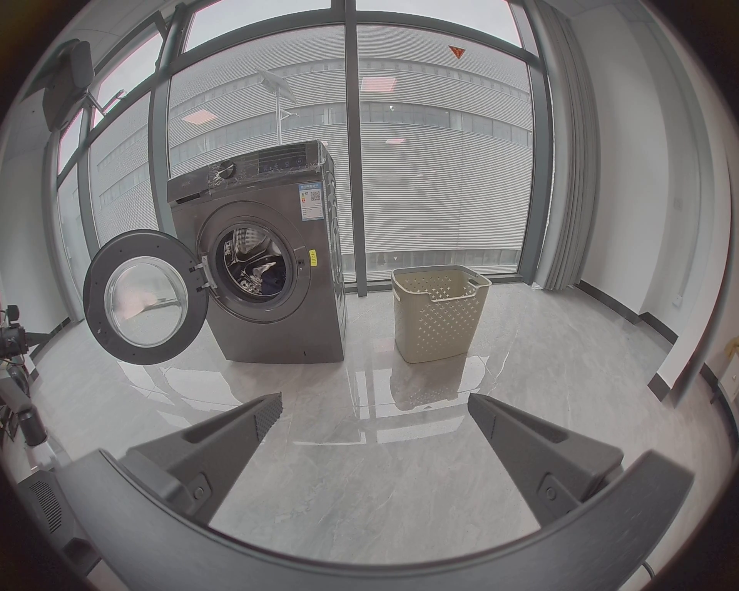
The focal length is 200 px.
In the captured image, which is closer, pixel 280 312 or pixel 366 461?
pixel 366 461

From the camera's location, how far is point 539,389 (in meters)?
0.623

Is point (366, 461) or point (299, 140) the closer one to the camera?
point (366, 461)

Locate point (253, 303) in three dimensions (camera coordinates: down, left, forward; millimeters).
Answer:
(34, 450, 705)

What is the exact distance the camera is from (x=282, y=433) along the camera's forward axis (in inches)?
21.85

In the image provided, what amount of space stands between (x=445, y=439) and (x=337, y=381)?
0.454 metres

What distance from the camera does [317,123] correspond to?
1.009m

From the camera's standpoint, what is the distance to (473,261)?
5.144 feet

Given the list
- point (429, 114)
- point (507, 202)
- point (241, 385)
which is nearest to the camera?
point (241, 385)

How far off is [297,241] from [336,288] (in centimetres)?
21.9

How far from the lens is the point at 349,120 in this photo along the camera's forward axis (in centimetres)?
90.5

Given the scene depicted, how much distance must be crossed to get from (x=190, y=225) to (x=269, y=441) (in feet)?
2.585

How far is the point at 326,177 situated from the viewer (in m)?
0.557

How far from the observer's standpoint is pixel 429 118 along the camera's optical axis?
100.3 centimetres

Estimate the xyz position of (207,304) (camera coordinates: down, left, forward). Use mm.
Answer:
(34, 614, 625)

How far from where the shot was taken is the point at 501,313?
3.753 ft

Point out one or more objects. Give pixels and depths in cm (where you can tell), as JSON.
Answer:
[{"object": "dark baseboard", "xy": [614, 304]}, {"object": "white wall", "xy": [647, 177]}, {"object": "grey curtain", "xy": [574, 153]}, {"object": "long grey building", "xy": [447, 153], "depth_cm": 113.3}]

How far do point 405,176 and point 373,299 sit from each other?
33.85 inches
